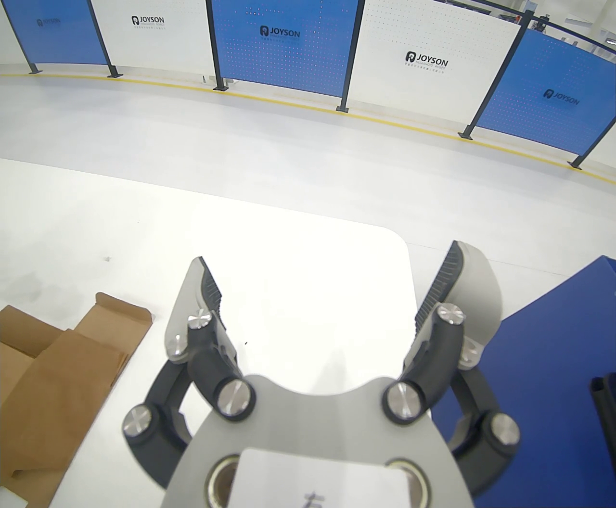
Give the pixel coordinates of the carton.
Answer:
(62, 365)

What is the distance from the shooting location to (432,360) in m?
0.070

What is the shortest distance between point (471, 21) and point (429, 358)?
121.15 inches

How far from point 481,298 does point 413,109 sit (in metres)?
3.104

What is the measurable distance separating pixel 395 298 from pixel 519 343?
199mm

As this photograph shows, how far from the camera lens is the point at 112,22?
2.304 metres

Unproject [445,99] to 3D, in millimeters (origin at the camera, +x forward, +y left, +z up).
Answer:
(2444, -1391, 1535)

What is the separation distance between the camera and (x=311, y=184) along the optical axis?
168.9 centimetres

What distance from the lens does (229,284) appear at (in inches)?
12.78

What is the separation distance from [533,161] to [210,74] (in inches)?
151.35

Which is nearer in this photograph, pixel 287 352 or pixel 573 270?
pixel 287 352

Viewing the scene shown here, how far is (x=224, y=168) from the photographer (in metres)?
1.702

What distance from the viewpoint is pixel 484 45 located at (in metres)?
2.036

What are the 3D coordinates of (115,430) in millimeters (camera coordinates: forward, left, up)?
(199, 201, -189)

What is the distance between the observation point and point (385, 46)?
2223 millimetres

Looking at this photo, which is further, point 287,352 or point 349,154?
point 349,154

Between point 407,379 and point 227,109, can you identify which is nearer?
point 407,379

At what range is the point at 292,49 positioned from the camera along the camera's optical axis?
236.8 cm
